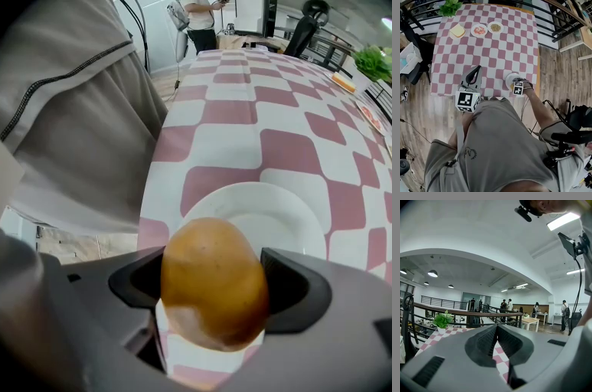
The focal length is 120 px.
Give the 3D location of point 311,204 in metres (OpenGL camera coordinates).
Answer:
(0.130, -0.011, -0.092)

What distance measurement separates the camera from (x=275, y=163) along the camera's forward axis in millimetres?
116

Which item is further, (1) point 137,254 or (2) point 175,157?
(2) point 175,157

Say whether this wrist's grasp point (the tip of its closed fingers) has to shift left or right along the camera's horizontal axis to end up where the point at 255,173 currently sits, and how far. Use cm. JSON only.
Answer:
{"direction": "right", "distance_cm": 5.8}

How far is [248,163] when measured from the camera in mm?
124

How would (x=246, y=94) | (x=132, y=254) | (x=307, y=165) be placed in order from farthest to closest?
(x=246, y=94)
(x=307, y=165)
(x=132, y=254)

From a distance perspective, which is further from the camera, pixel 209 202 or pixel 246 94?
pixel 246 94

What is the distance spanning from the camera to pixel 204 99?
174 mm

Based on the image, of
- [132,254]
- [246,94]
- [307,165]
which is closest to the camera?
[132,254]

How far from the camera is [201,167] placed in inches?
5.44

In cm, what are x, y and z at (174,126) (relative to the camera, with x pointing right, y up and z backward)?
(-3.7, 11.0, -16.8)

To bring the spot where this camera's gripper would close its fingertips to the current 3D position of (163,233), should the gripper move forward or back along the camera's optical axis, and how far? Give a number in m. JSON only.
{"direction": "forward", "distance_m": 0.023}

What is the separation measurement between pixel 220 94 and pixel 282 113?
11.7 centimetres

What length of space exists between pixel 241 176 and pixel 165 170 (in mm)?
96

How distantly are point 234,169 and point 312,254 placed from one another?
13.1cm

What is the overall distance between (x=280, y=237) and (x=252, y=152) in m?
0.10

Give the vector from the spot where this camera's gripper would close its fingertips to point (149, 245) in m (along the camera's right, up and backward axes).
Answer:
(-0.065, -0.007, -0.023)

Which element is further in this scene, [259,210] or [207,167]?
[207,167]

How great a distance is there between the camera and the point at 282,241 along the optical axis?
95 millimetres

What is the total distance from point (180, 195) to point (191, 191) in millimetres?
15

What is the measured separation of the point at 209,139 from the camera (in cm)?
14.7

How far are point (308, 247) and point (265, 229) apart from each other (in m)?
0.06

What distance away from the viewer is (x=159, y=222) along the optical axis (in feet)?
0.44

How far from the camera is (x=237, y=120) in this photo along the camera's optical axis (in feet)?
0.47

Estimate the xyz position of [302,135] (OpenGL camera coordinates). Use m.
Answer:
(0.152, 0.089, -0.113)

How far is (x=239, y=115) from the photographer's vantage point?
14.6 centimetres

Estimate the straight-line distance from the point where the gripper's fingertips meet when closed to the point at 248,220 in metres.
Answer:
0.05
